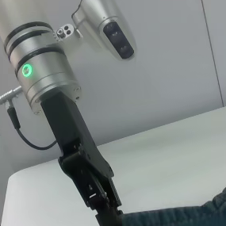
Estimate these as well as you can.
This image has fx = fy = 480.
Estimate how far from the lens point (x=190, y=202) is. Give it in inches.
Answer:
21.4 inches
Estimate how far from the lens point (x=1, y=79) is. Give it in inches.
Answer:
32.2 inches
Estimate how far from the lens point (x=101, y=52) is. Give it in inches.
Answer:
32.5 inches
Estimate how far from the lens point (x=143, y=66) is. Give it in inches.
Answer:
33.0 inches
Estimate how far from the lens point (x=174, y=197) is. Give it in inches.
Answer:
22.4 inches
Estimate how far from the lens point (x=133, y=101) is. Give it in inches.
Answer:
33.6 inches
